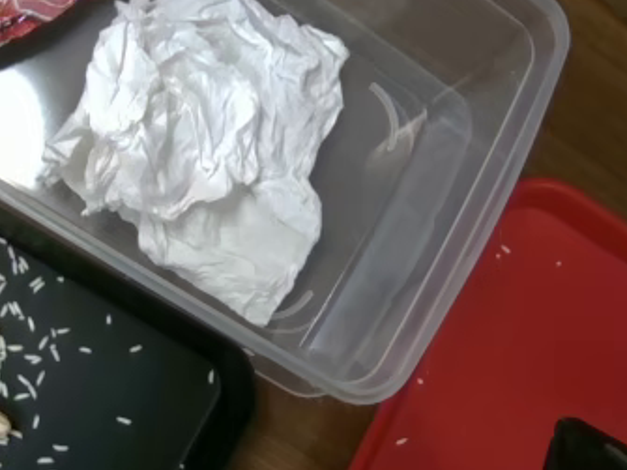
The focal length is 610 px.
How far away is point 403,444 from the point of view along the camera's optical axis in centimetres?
31.6

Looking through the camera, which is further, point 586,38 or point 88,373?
point 586,38

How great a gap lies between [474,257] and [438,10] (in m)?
0.131

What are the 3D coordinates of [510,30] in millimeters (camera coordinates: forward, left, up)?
(274, -85, 89)

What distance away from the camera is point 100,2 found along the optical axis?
0.304m

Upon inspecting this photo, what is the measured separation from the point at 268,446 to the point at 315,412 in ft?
0.095

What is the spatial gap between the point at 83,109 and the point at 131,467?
164mm

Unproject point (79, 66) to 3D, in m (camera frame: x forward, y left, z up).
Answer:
(0.297, 0.118, 0.085)

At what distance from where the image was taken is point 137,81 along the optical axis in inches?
10.04

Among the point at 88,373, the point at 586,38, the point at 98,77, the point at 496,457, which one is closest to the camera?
the point at 98,77

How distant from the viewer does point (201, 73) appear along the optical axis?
10.97 inches

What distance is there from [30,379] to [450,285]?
0.624 feet

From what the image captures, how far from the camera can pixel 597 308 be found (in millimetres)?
361

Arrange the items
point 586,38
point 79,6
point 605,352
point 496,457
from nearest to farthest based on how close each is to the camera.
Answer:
point 79,6, point 496,457, point 605,352, point 586,38

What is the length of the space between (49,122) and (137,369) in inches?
5.05

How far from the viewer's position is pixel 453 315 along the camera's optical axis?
13.20 inches

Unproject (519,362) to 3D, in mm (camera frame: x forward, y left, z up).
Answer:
(342, -111, -69)

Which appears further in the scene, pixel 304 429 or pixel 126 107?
pixel 304 429

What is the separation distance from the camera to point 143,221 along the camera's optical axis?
27.7 centimetres

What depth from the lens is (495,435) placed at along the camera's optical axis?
0.331 m

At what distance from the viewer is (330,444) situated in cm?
30.8

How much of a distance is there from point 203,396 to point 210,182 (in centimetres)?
10.3
